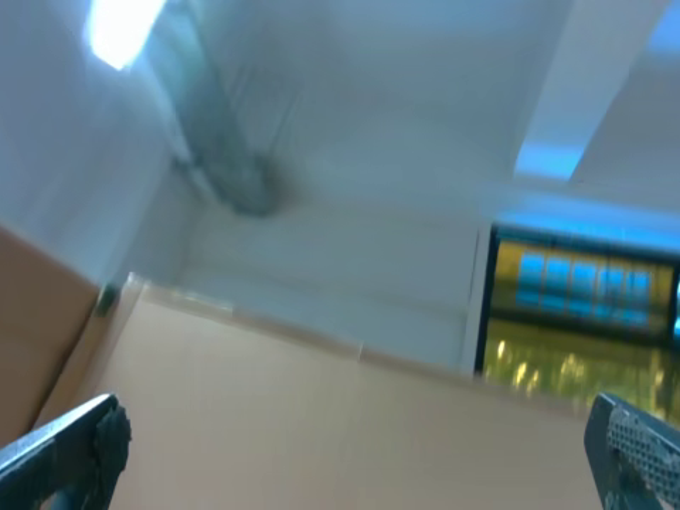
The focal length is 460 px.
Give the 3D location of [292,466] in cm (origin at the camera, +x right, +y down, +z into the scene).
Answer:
(-8.6, 38.6, 83.8)

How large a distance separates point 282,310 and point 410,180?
1126 millimetres

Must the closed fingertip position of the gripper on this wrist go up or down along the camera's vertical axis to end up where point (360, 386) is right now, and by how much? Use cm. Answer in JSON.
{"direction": "down", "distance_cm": 22.3}

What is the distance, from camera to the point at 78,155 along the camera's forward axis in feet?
8.590

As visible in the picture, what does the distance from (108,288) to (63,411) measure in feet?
0.786

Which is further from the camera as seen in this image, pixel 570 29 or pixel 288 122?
pixel 288 122

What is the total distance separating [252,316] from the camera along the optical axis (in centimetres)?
98.1

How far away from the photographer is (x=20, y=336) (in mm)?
750

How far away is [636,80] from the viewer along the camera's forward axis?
2.125m

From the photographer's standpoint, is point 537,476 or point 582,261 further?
point 582,261

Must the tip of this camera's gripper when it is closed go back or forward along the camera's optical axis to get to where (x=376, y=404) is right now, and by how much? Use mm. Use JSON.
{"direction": "forward", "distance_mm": 789}

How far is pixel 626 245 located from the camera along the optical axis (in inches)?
111.15

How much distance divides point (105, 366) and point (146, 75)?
187.7 centimetres

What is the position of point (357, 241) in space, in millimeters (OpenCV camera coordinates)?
(115, -87, 2972)

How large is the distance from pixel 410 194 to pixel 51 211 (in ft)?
6.670

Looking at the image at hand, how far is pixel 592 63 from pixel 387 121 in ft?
4.213

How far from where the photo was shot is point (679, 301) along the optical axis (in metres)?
2.646

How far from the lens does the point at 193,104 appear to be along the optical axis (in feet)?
7.889

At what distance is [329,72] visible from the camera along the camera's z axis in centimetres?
270.2

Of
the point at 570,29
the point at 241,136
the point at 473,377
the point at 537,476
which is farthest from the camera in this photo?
the point at 241,136

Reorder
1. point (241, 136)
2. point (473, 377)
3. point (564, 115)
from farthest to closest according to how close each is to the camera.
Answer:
point (241, 136)
point (564, 115)
point (473, 377)

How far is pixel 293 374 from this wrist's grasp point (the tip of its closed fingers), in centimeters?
85.0

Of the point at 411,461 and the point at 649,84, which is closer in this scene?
the point at 411,461

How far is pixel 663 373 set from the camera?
2.486m

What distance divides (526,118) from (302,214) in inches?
58.78

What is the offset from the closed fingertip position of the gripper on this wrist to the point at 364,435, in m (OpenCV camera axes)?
(0.044, 0.305, 0.762)

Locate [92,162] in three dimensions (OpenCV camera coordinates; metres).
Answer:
(-1.408, -0.529, 2.659)
